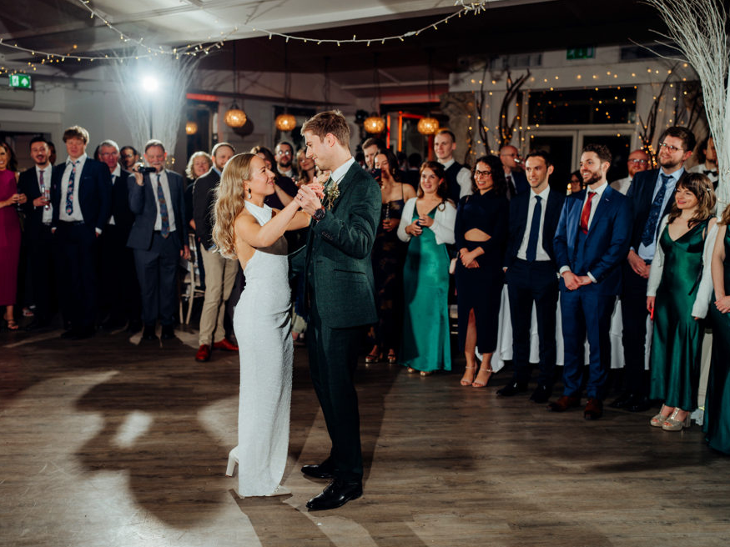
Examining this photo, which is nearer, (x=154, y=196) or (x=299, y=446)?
(x=299, y=446)

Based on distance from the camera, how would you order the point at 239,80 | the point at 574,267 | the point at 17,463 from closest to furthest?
the point at 17,463 → the point at 574,267 → the point at 239,80

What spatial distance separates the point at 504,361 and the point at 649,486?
2148 millimetres

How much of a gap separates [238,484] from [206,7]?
5.01 meters

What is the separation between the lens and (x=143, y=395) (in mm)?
4157

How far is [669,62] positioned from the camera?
895cm

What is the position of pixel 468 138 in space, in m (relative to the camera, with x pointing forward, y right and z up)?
(10.47, 1.66, 2.18)

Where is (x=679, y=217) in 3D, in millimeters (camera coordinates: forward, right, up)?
(3759, 1796, 321)

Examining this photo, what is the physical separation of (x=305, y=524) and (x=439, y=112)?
11.7m

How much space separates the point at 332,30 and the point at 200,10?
3128 millimetres

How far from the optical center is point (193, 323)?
6.44 m

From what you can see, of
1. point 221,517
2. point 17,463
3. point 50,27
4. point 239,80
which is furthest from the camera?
point 239,80

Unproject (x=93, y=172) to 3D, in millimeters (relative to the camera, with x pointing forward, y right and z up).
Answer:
(5595, -2377, 886)

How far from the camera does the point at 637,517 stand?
269 cm

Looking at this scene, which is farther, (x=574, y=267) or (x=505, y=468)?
(x=574, y=267)

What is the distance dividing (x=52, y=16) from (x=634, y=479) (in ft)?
24.5

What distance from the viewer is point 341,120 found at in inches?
103

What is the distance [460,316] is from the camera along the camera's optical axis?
15.4 ft

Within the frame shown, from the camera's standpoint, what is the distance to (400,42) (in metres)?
10.4

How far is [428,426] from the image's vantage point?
12.2 ft

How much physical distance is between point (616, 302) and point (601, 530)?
216 cm

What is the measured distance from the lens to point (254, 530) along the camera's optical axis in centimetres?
251

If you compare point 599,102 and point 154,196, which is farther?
point 599,102
